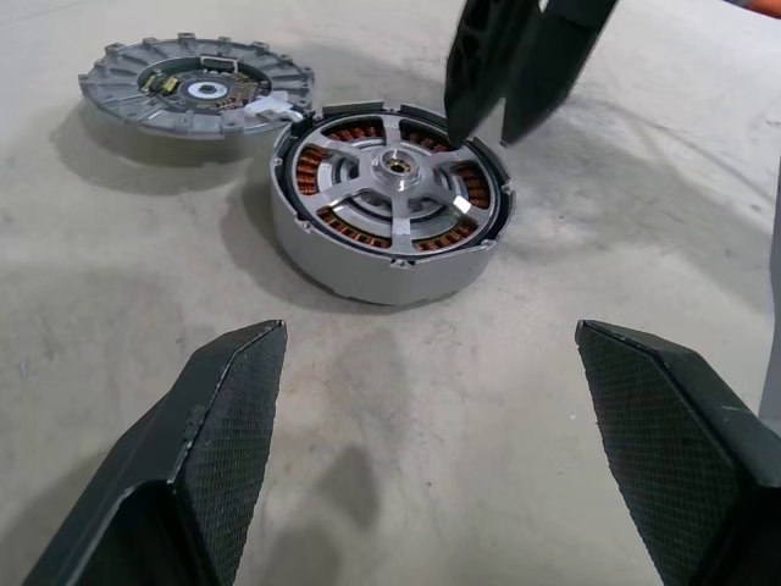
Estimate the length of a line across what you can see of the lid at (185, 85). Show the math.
Real span ≈ 9.3 cm
Edge pixels: (82, 75), (310, 98)
Span in pixels = √((310 - 82)² + (98 - 75)²) = 229 px
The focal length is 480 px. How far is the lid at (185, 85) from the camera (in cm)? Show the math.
Distance = focal length · real span / span in pixels = 480 · 9.3 / 229 = 19.5 cm
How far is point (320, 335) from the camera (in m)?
0.167
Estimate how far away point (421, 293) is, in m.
0.176
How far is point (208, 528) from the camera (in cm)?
6.3
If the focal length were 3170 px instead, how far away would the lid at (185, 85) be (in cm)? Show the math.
Distance = focal length · real span / span in pixels = 3170 · 9.3 / 229 = 128.7 cm
